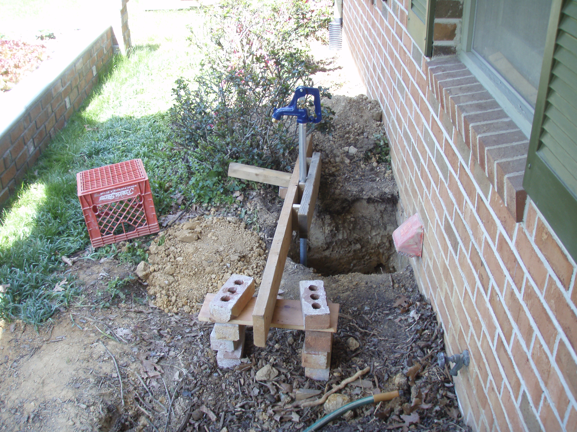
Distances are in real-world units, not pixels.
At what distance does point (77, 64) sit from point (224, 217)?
3.88 meters

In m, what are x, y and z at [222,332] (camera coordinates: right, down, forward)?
(-0.36, 0.64, 2.49)

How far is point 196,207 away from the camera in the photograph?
13.0ft

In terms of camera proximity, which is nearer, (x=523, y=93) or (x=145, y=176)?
(x=523, y=93)

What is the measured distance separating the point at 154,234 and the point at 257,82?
160 cm

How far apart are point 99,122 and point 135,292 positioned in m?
3.36

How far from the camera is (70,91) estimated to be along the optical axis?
5891 mm

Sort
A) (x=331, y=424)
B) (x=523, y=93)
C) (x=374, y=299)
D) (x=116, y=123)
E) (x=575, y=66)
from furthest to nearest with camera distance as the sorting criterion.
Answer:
(x=116, y=123)
(x=374, y=299)
(x=331, y=424)
(x=523, y=93)
(x=575, y=66)

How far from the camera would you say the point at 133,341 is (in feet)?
8.94

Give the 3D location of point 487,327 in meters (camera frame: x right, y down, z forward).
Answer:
(0.85, 0.47, 1.94)

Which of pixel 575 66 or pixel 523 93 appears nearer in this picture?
pixel 575 66

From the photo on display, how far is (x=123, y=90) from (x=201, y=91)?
1.81m

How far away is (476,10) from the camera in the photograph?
7.91 feet

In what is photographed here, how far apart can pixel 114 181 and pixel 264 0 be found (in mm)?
5997

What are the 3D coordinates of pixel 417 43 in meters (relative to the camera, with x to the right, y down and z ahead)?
(0.82, -1.10, 2.90)

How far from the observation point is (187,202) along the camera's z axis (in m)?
4.00

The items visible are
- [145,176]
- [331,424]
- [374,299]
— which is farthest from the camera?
[145,176]

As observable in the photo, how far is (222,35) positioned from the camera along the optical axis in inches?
237

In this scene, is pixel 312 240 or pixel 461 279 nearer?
pixel 461 279

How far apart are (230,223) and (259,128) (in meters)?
0.97

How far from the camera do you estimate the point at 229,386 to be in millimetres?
2492

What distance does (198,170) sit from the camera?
4.25 m

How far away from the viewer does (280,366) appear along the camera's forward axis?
2590 mm
